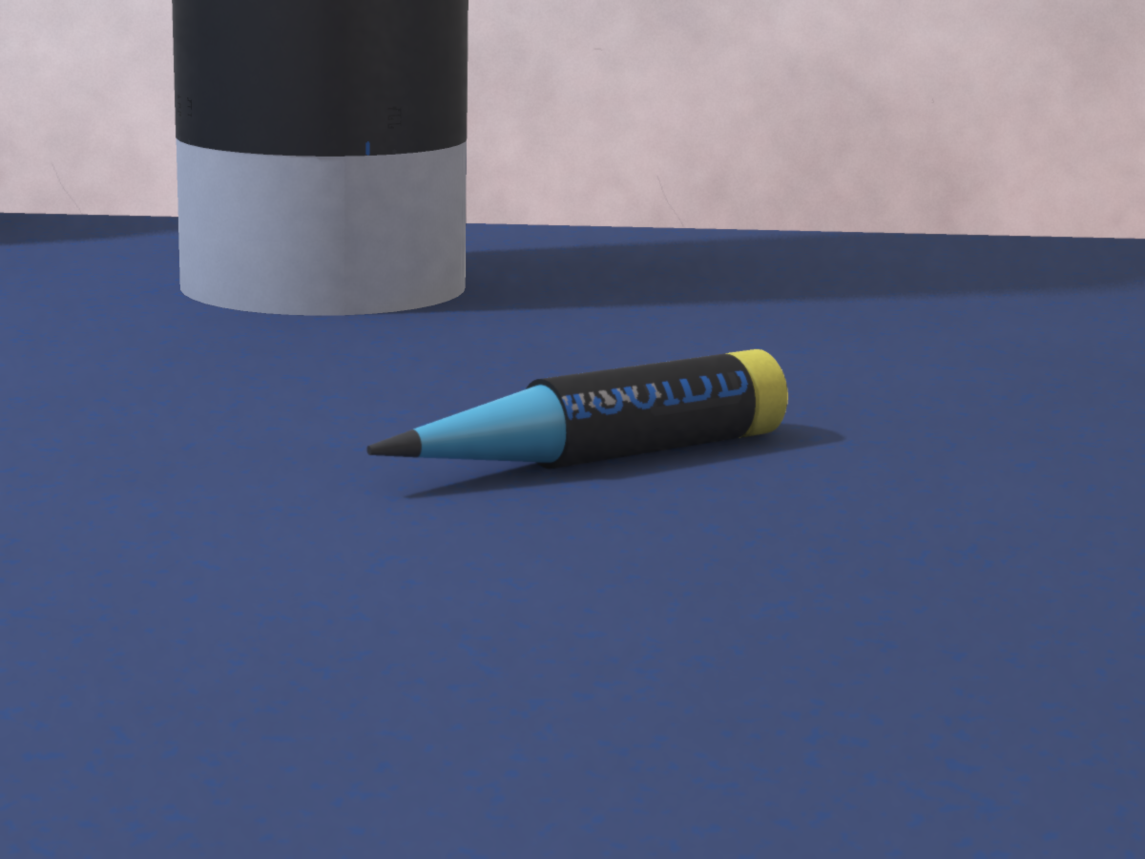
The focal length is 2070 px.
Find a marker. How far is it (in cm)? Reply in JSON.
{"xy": [611, 413], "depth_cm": 38.8}
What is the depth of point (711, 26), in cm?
82.3
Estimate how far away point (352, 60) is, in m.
0.504
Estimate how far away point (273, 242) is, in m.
0.515
